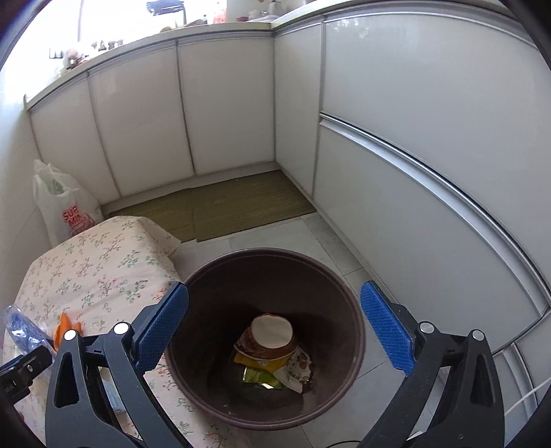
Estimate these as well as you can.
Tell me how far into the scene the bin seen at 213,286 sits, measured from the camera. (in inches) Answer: 12.5 in from the camera.
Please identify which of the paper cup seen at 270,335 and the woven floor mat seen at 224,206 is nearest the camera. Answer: The paper cup is nearer the lens.
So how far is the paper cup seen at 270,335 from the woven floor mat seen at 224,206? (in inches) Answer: Roughly 24.7 in.
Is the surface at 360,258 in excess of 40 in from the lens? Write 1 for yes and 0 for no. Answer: 0
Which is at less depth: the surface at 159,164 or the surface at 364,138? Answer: The surface at 364,138, it seems.
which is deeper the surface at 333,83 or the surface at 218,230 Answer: The farther one is the surface at 218,230.
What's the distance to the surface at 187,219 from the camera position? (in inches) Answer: It's roughly 33.2 in from the lens.
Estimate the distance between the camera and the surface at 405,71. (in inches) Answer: About 10.2 in.
